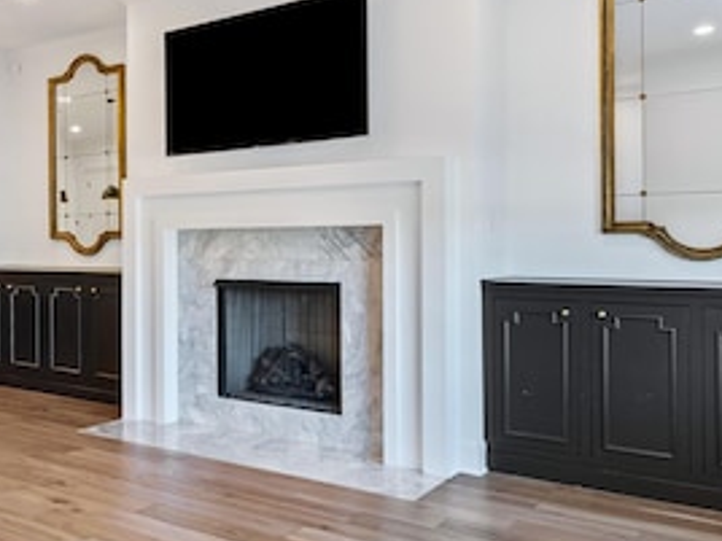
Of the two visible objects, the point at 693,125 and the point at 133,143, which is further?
the point at 133,143

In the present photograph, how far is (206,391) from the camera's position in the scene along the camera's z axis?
209 inches

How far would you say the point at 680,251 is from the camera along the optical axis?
4.55 m

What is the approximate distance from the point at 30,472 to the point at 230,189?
6.53 feet

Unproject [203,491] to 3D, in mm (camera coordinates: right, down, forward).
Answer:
(-772, 1063, 3908)

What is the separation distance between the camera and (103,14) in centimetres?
595

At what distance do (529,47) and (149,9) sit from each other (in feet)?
7.99

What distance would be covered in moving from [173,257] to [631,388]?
106 inches

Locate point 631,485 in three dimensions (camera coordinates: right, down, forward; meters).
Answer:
(1.20, 1.00, 4.26)

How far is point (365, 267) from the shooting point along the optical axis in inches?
189

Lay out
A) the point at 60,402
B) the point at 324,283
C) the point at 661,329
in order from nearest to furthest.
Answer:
the point at 661,329 < the point at 324,283 < the point at 60,402

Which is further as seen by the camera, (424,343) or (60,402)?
(60,402)

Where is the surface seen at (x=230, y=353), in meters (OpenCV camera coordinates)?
(-0.88, 0.55, 5.36)

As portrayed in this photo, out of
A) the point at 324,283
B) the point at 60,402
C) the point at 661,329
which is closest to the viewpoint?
the point at 661,329

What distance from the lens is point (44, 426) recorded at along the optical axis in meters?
5.06

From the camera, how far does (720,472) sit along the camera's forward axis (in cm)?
411

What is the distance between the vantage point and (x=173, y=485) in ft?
13.0

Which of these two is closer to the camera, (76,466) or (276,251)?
(76,466)

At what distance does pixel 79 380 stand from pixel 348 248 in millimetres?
2581

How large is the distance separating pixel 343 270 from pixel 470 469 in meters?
1.26

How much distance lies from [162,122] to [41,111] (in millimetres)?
2132

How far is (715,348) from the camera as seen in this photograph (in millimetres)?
4100

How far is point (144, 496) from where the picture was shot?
148 inches
